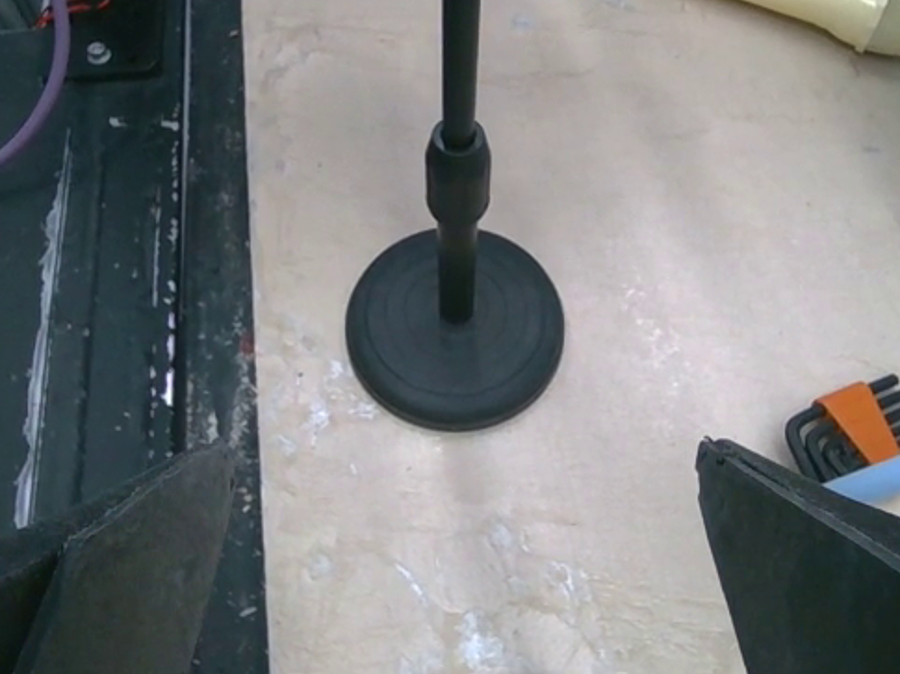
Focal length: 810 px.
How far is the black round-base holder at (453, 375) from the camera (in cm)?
40.3
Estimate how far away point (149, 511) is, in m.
0.11
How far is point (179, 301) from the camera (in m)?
0.42
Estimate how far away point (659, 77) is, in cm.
51.1
